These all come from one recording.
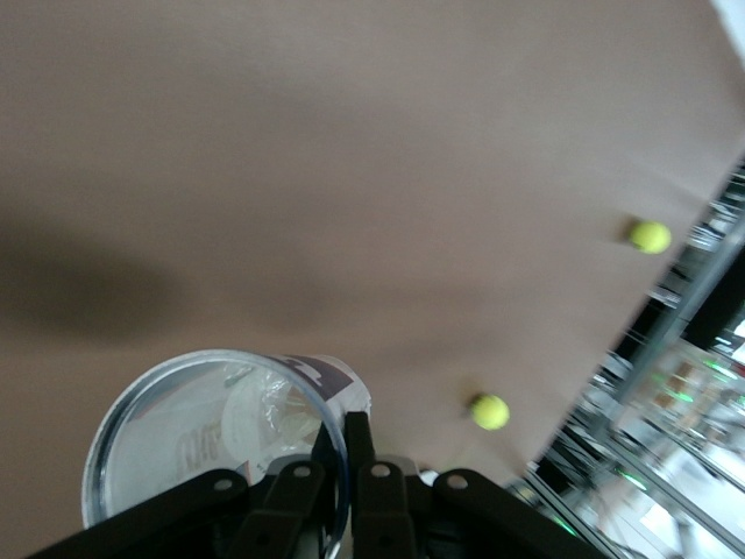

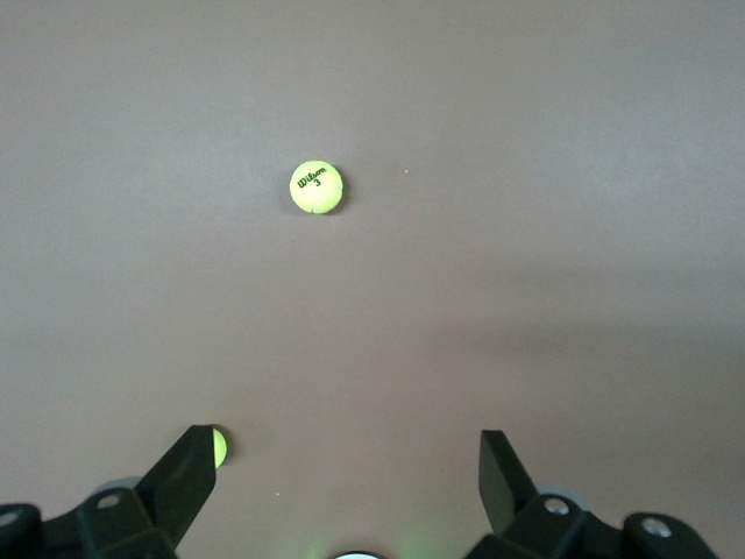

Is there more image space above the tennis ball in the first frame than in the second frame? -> yes
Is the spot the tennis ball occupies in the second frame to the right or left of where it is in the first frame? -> left
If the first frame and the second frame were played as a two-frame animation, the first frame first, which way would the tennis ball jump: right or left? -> left
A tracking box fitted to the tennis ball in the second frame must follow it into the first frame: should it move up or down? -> down
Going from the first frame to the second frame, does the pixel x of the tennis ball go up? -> no
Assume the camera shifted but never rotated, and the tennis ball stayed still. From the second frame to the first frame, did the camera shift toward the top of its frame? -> yes
